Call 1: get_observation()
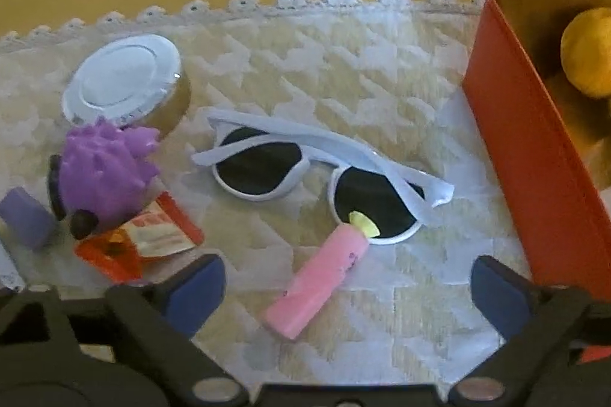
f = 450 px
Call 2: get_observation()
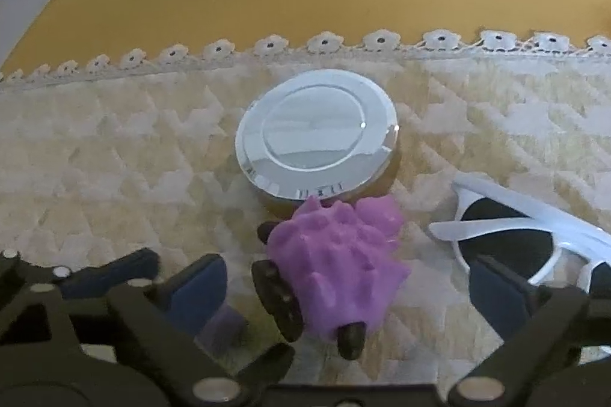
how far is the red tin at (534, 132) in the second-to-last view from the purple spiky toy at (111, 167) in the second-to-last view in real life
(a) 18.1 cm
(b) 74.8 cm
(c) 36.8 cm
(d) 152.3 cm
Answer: (a) 18.1 cm
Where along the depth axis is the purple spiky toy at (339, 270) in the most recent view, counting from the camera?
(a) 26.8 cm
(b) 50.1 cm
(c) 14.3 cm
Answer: (c) 14.3 cm
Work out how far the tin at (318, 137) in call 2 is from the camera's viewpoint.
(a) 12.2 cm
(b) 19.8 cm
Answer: (b) 19.8 cm
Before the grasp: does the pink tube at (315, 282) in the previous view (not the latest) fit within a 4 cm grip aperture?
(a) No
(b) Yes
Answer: (b) Yes
